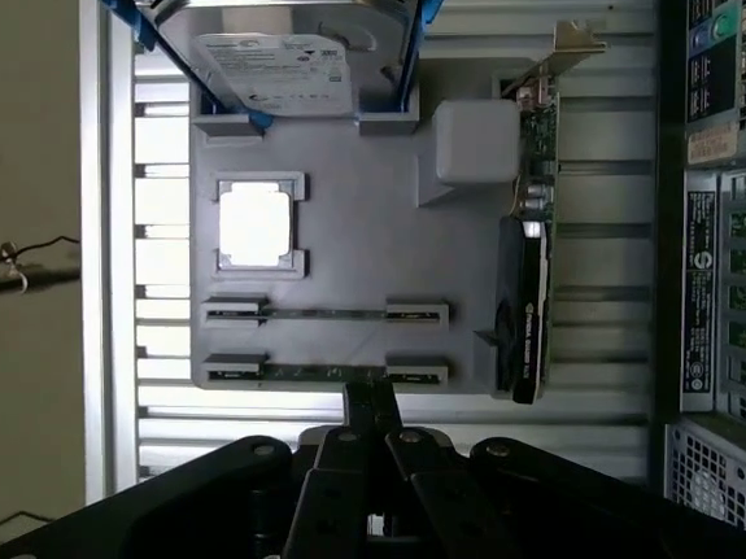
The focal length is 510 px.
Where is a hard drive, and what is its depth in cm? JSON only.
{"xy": [306, 33], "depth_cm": 19.4}
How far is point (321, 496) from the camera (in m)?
0.084
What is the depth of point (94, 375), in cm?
33.5
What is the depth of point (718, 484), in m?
0.268
